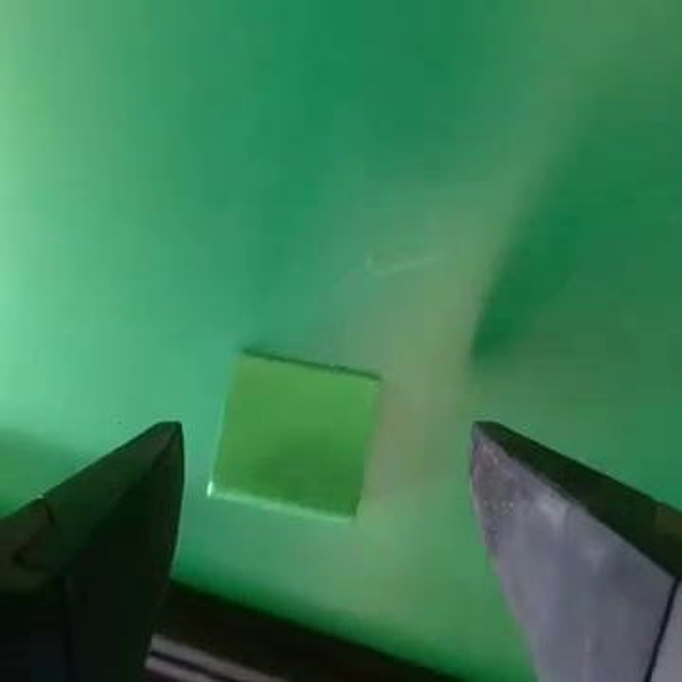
[request] How far off is the small green block at 296,440 from the hand's fingertips?
[reply] 1.7 cm, roughly.
